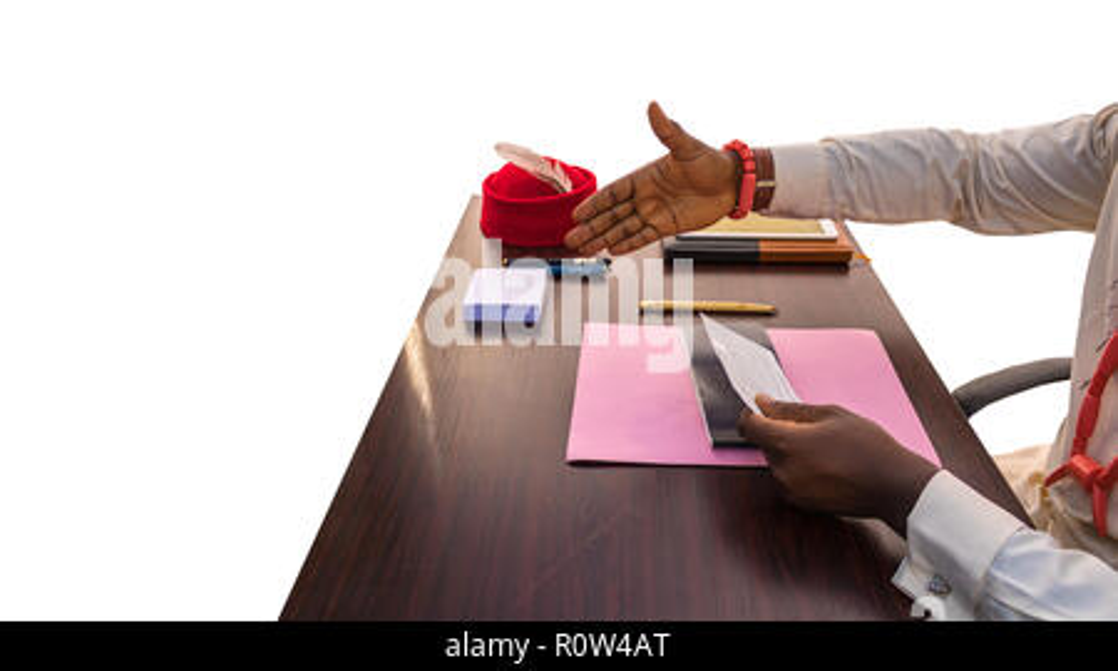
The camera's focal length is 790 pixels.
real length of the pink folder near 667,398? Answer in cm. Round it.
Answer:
33 centimetres
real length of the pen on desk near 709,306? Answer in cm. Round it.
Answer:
16 centimetres
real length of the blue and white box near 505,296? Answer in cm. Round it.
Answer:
10 centimetres
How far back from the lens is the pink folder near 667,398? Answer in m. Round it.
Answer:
0.80 metres
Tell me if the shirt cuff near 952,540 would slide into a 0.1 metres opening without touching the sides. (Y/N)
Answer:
Y
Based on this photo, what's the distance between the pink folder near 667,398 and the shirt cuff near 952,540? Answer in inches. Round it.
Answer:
11 inches
